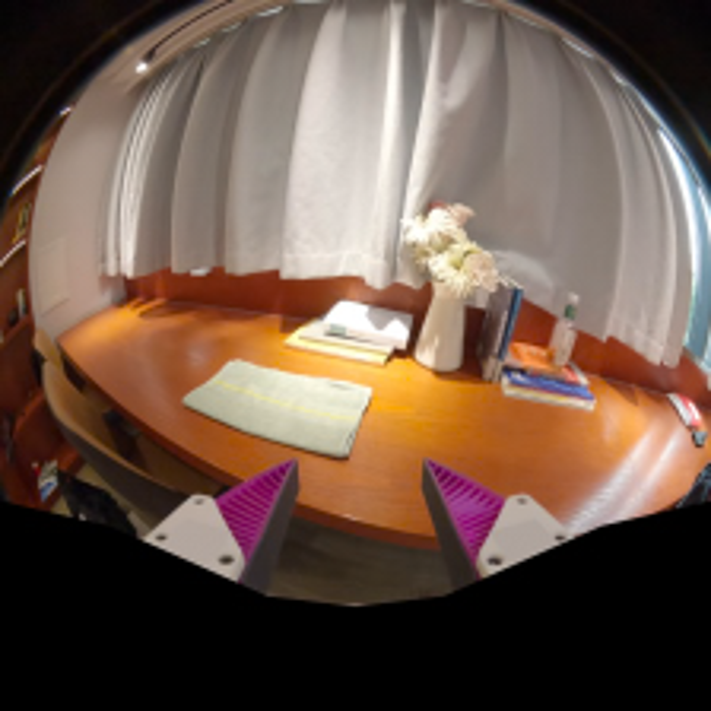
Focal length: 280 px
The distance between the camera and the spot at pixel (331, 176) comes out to 24.4 inches.
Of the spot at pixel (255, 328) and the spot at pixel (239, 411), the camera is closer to the spot at pixel (239, 411).
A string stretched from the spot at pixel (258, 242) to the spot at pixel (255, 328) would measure 10.7 inches.
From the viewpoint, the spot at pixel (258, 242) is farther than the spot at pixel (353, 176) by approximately 4.4 inches.
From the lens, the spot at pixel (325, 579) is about 29.7 inches away.
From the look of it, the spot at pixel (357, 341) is 28.5 inches from the camera.
